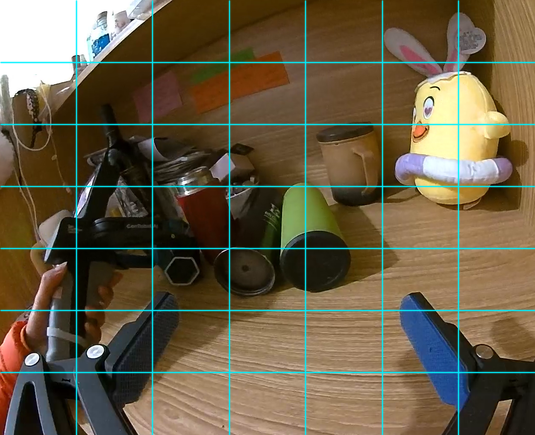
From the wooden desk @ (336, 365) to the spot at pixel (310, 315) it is 0.063 m.
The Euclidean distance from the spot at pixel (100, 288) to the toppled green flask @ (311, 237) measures 0.217 m.
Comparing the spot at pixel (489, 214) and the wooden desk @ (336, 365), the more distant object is the spot at pixel (489, 214).
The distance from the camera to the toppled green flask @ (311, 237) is 0.230 m.
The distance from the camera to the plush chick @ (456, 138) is 0.231 m.
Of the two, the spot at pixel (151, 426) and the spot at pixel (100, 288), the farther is the spot at pixel (100, 288).
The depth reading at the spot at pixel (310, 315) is 0.225 m.
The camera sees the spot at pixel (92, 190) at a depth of 0.237 m.
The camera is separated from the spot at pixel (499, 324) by 0.129 m.
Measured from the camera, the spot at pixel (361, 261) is 0.272 m away.
